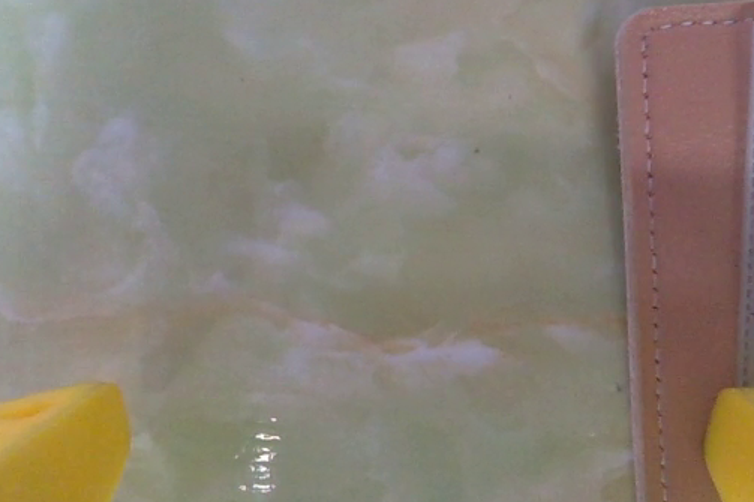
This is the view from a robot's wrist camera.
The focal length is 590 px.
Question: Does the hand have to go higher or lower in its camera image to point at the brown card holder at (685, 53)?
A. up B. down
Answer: A. up

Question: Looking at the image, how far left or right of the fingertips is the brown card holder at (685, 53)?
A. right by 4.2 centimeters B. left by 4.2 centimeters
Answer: A. right by 4.2 centimeters

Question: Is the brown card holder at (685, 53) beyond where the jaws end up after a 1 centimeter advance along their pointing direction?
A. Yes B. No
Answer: A. Yes

